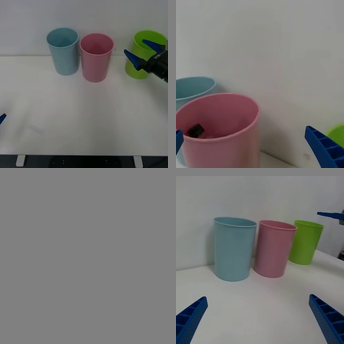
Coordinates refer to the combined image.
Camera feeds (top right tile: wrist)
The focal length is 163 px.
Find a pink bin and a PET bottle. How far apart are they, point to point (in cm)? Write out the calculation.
Pink bin: at (224, 159), depth ≈ 25.3 cm
PET bottle: at (196, 130), depth ≈ 36.6 cm
Offset across the image ≈ 7.7 cm
Depth offset = 36.6 − 25.3 = 11.3 cm
Distance = √(offset across the image² + depth offset²) = √(7.7² + 11.3²) = 13.7 cm
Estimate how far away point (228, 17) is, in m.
0.401
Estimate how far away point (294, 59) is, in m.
0.341
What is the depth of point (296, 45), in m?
0.328
